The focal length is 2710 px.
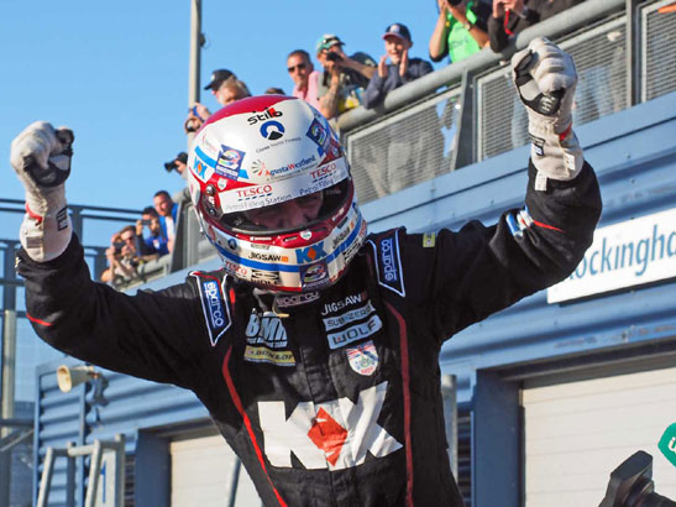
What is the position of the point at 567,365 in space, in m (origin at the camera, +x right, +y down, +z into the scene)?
(1.33, 0.65, 15.71)

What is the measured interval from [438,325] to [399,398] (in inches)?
12.2

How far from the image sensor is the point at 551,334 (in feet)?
50.9

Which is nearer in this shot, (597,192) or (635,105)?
(597,192)

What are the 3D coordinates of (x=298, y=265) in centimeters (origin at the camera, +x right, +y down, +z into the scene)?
(-11, 3, 742)

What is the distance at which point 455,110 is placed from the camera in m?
17.1

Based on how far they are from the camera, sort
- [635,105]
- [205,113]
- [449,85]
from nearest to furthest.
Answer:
[635,105] < [449,85] < [205,113]

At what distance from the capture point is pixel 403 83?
18.5m

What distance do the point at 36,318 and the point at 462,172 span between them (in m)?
9.85

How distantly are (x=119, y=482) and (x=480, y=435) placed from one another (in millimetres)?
9361

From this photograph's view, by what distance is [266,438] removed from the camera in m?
7.45

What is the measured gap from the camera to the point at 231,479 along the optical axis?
22388 mm

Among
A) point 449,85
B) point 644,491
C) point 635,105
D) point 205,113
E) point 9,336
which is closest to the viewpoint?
point 644,491

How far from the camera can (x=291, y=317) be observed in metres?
7.64

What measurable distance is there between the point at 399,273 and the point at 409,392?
35 centimetres

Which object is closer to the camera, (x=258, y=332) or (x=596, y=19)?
(x=258, y=332)

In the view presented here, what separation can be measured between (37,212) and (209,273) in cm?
99

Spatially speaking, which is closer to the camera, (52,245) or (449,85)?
(52,245)

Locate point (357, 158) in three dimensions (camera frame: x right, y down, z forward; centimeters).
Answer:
(14, -67, 1917)

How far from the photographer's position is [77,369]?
88.0ft

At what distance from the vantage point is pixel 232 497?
73.5 ft

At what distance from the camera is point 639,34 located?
14.3 m

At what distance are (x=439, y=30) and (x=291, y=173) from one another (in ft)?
35.7
